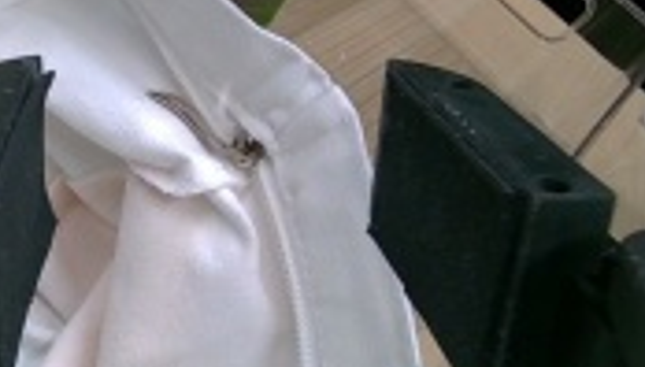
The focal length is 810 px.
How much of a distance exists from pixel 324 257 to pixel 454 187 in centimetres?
10.5

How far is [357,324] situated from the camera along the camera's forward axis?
188 mm

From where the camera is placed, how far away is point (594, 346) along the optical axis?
8.2cm

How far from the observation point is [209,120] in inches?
8.45

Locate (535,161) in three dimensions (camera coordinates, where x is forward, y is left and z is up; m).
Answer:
(0.089, -0.021, 0.003)

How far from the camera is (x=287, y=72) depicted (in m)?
0.202

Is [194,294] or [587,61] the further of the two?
[587,61]

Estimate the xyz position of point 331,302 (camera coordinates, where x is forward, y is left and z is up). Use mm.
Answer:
(194, -1, -27)

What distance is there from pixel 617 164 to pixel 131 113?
0.347 metres

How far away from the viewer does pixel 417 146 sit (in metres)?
0.102

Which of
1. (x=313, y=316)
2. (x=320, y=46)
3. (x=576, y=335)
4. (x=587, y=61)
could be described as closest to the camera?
(x=576, y=335)

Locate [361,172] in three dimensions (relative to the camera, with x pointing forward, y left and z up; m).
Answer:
(0.195, -0.008, 0.003)

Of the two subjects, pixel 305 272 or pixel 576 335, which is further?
pixel 305 272

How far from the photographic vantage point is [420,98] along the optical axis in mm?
102

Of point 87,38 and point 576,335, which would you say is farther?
point 87,38

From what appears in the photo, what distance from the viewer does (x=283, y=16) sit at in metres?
0.393

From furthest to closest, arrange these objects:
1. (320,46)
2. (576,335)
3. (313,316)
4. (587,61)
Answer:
(587,61)
(320,46)
(313,316)
(576,335)

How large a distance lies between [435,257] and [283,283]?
10.7cm

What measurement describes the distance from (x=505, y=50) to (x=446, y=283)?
1.277 feet

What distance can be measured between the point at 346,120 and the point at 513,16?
291 mm

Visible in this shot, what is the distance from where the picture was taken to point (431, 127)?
99mm

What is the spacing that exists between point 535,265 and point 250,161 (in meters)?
0.134

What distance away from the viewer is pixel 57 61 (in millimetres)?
204
